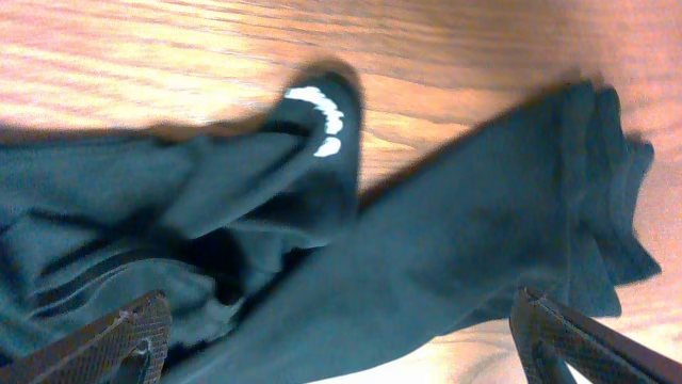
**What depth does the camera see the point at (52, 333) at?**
23.4 cm

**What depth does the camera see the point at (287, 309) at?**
26.1 cm

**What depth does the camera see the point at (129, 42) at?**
21.8 cm

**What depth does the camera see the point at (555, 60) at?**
26.3 cm

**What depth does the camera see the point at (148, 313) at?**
8.5 cm

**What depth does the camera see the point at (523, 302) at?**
8.7 cm

